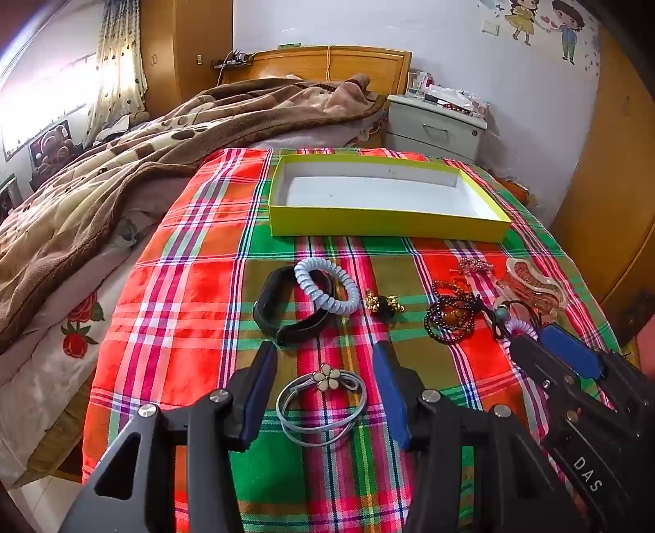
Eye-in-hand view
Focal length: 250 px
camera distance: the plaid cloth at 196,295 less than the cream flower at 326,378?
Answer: No.
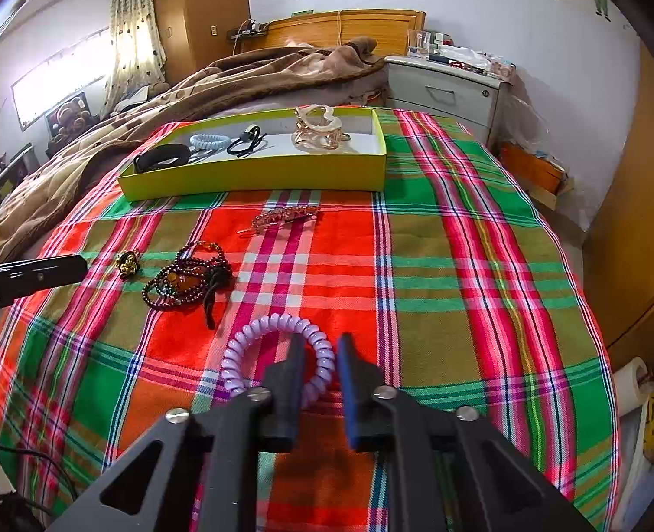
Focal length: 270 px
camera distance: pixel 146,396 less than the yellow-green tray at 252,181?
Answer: Yes.
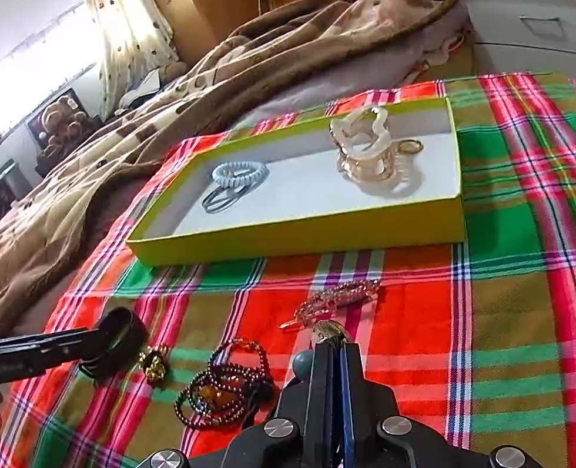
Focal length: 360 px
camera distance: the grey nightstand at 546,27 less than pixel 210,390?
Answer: No.
